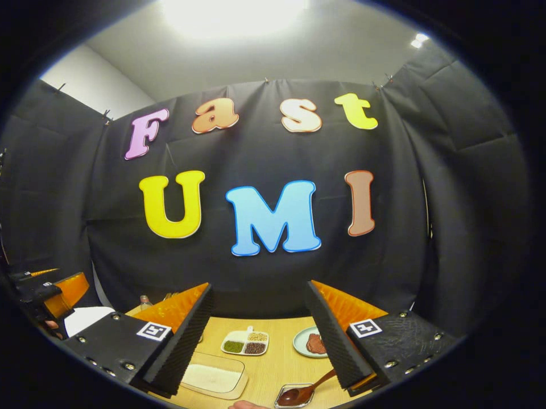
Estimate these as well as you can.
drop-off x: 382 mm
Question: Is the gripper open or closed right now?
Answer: The gripper is open, with a clear gap between its two fingers.

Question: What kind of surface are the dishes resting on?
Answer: They are resting on a light wooden-looking tabletop.

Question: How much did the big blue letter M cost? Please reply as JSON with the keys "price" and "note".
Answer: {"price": null, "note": "The photo can't show what the letter cost, so I can't tell."}

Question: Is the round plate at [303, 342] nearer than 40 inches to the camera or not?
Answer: Yes

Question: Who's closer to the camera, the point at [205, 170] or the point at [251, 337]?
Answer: point at [251, 337]

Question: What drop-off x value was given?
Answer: The drop-off x value given is 382 mm.

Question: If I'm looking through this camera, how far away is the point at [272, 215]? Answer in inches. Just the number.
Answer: 27.4

